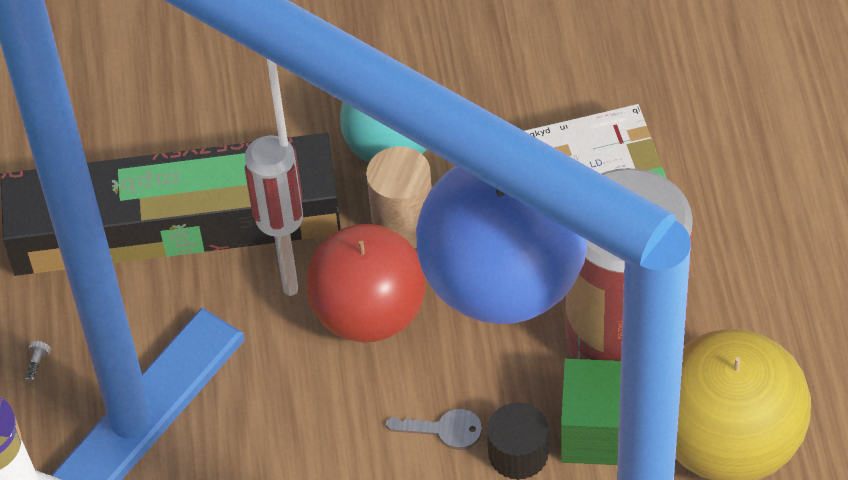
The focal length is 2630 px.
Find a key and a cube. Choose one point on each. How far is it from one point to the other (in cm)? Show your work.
Key: pixel (445, 428), depth ≈ 144.2 cm
Cube: pixel (590, 412), depth ≈ 140.0 cm
Gap in the image plane ≈ 7.8 cm
Depth gap = 144.2 - 140.0 = 4.2 cm
Straight-line distance = √(gap in the image plane² + depth gap²) = √(7.8² + 4.2²) = 8.9 cm
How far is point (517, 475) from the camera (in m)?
1.422
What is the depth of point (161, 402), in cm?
144.9
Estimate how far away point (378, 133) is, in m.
1.503
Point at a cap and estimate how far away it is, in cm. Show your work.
Location: (518, 440)
Opposite edges: (488, 441), (548, 441)
Apparent size = 548 - 488 = 60 px
True size ≈ 3.2 cm
Depth = focal length · true size / apparent size = 2630 · 3.2 / 60 = 140.3 cm
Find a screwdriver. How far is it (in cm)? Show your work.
Location: (276, 199)
Opposite edges: (255, 219), (302, 212)
Apparent size = √((302 - 255)² + (219 - 212)²) = 48 px
True size ≈ 2.0 cm
Depth = focal length · true size / apparent size = 2630 · 2.0 / 48 = 109.6 cm
